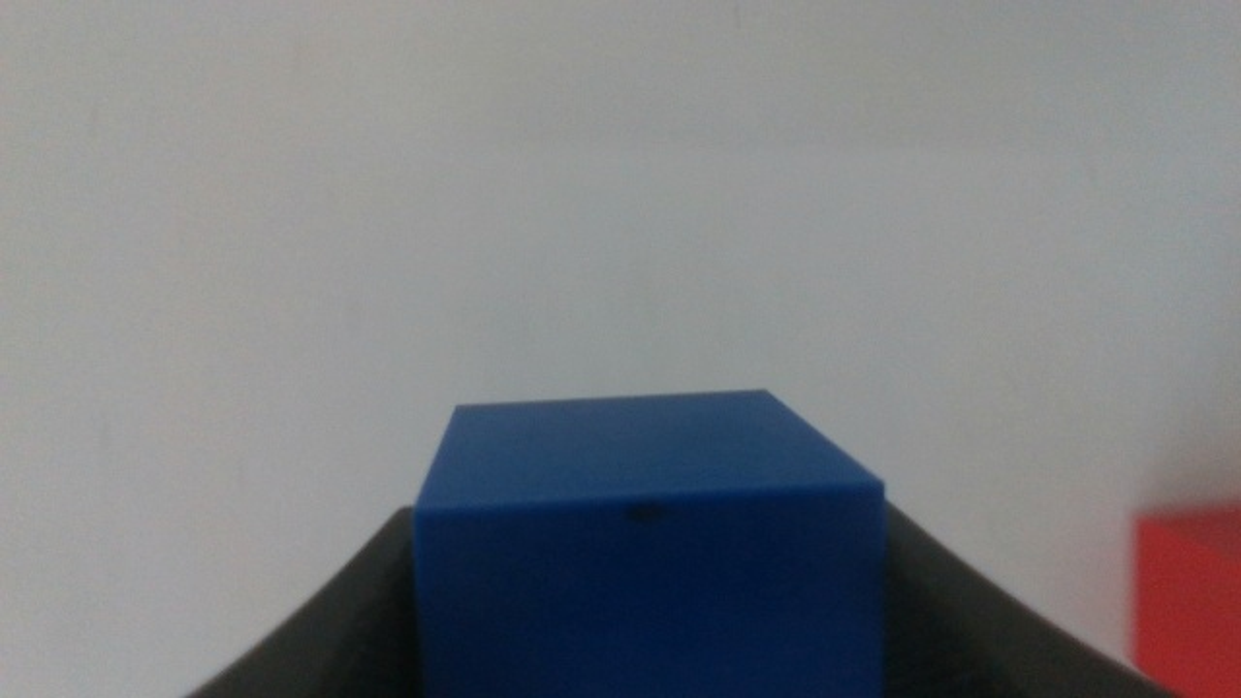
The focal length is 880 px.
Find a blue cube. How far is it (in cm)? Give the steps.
Location: (648, 530)
Edges: (413, 544), (883, 544)
Span in the image = 883 - 413 = 470 px
Physical span ≈ 5.4 cm
Distance from the camera = focal length · physical span / span in the image = 880 · 5.4 / 470 = 10.1 cm
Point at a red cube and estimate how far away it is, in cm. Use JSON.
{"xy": [1187, 640], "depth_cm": 24.5}
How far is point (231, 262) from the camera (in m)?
0.229
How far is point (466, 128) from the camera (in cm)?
23.1
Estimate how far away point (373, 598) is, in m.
0.093
